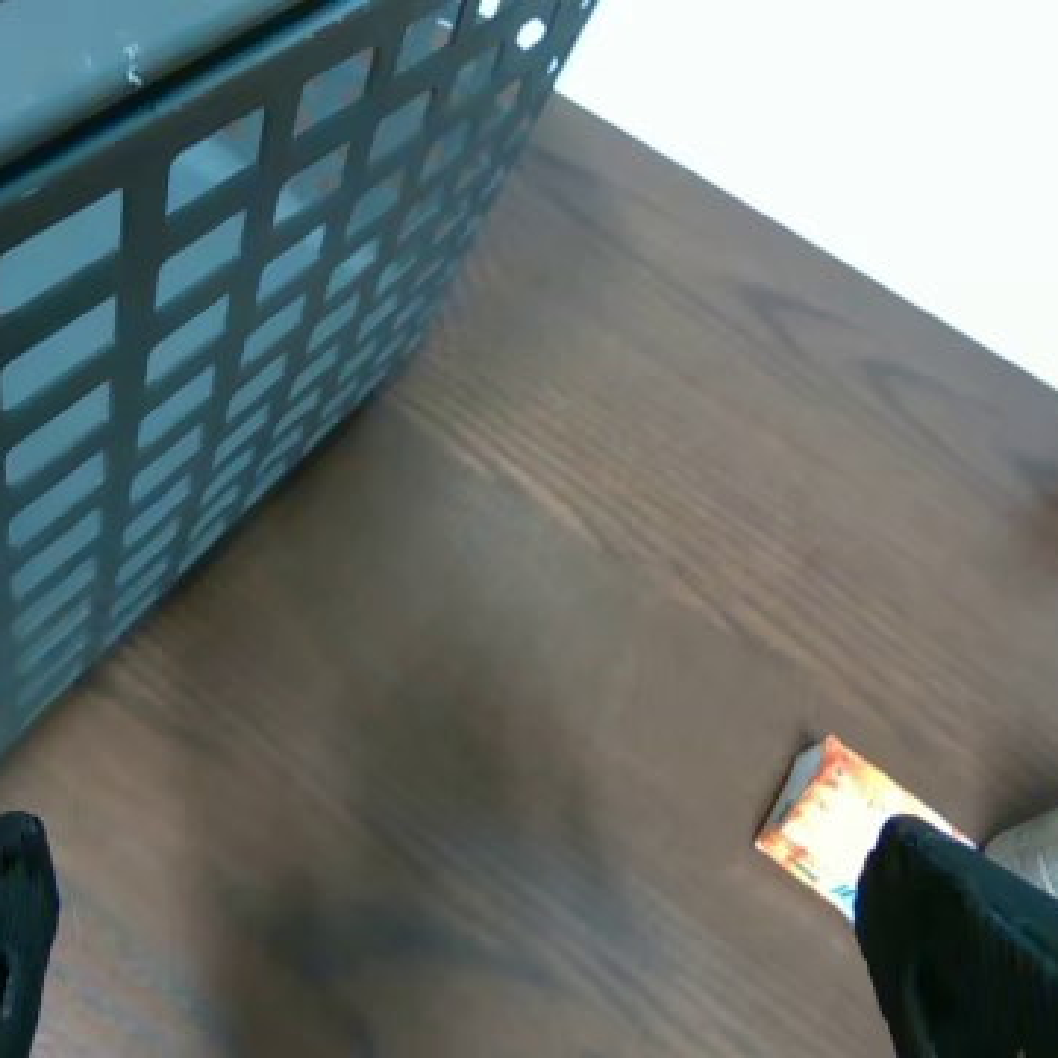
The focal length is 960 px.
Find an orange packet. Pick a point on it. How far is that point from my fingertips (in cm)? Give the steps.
Where the fingertips would meet: at (443, 868), depth ≈ 9.5 cm
Orange packet: at (839, 797), depth ≈ 36.6 cm
Forward = object depth − fingertip depth = 36.6 − 9.5 = 27.1 cm
Right of the fingertips ≈ 14.9 cm
Down from the fingertips ≈ 6.9 cm
Straight-line distance = √(forward² + right² + down²) = √(27.1² + 14.9² + 6.9²) = 31.7 cm
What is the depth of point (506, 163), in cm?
33.7
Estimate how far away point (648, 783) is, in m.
0.383
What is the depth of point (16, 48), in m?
0.096
